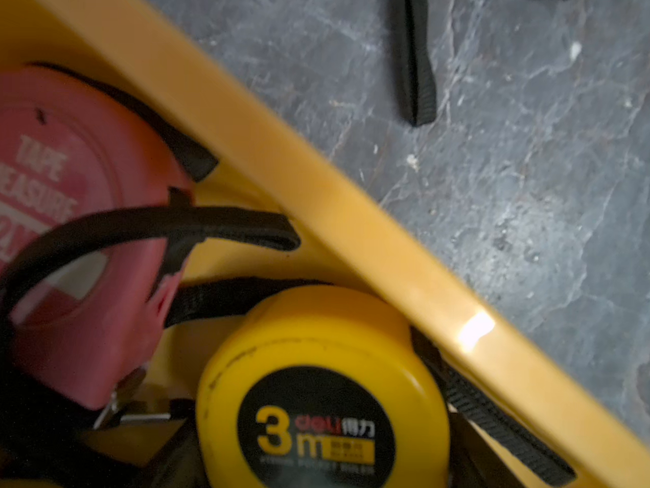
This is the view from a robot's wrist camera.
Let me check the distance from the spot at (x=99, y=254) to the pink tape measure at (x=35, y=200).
~0.6 in.
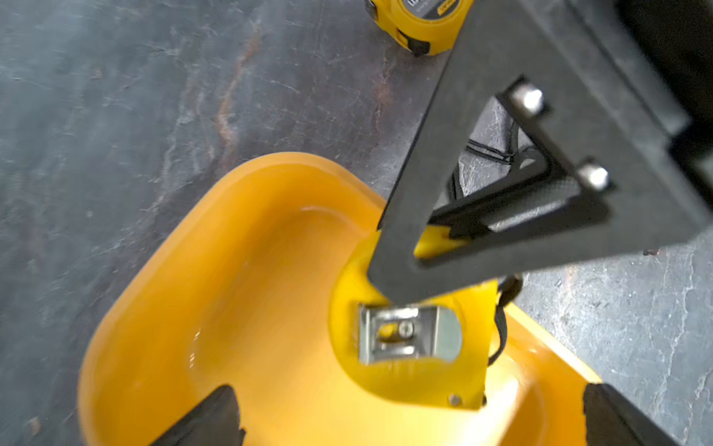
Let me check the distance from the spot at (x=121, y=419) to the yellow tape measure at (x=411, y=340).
~6.0 in.
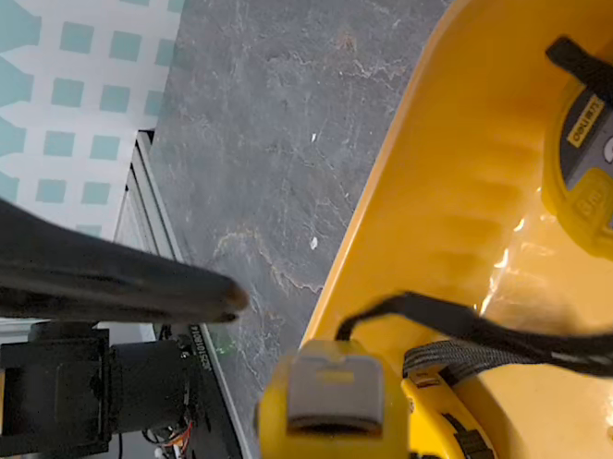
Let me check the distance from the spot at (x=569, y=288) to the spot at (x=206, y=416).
~13.5 in.
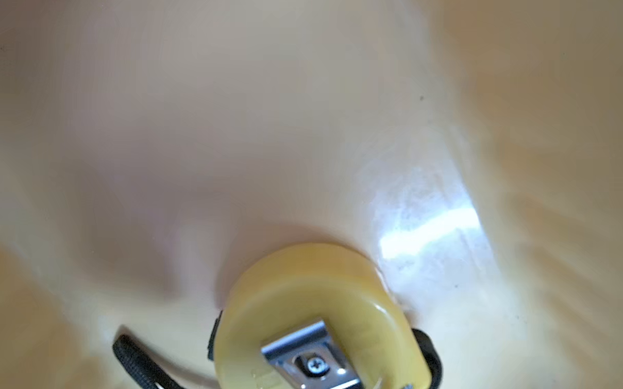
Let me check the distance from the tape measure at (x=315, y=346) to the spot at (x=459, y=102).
~2.7 in.
